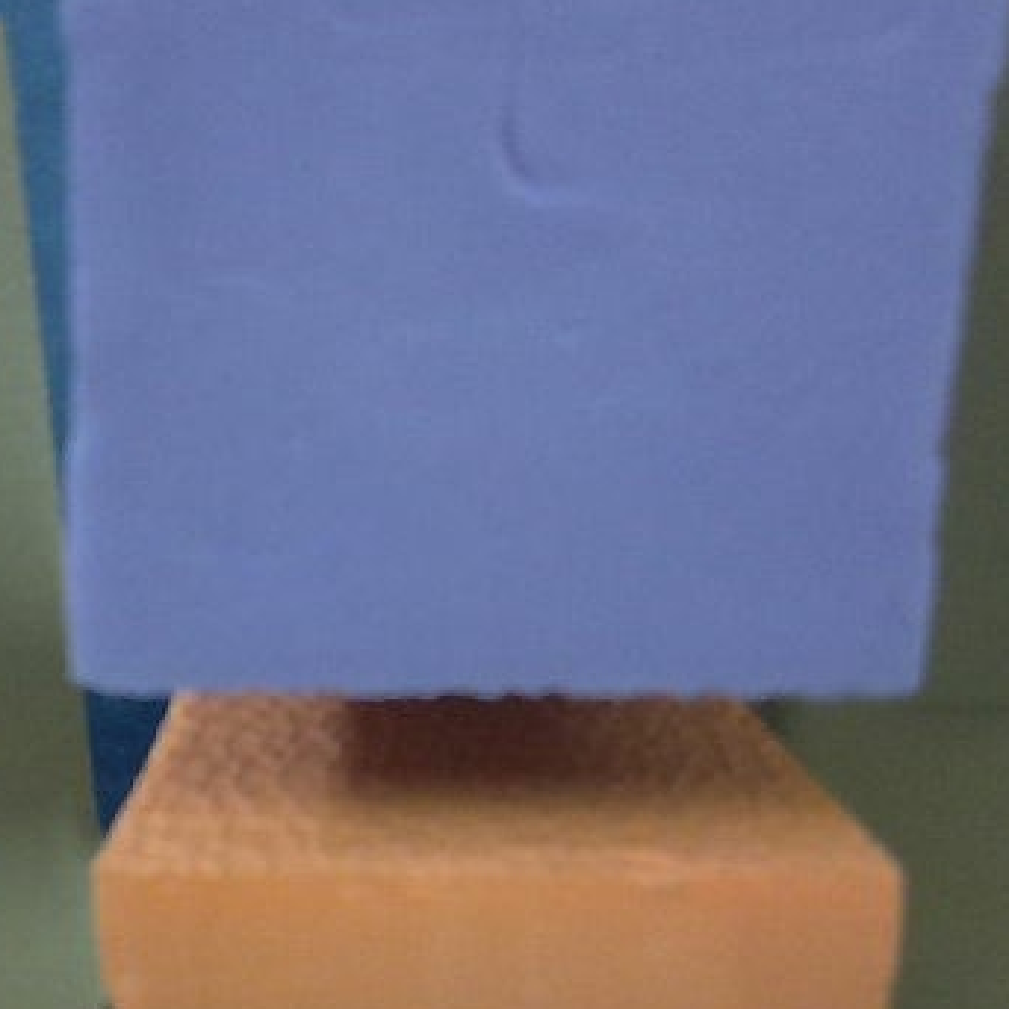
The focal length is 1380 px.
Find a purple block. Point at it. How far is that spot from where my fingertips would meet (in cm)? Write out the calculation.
Where the fingertips would meet: pixel (459, 956), depth ≈ 15.9 cm
Purple block: pixel (523, 255), depth ≈ 8.5 cm
Forward = object depth − fingertip depth = 8.5 − 15.9 = -7.4 cm
Right of the fingertips ≈ -0.1 cm
Down from the fingertips ≈ -6.1 cm
Distance = √(forward² + right² + down²) = √((-7.4)² + (-0.1)² + (-6.1)²) = 9.6 cm
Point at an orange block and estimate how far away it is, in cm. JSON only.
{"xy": [497, 992], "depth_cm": 10.2}
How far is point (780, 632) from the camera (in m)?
0.091
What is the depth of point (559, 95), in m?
0.083
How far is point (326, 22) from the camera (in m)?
0.082
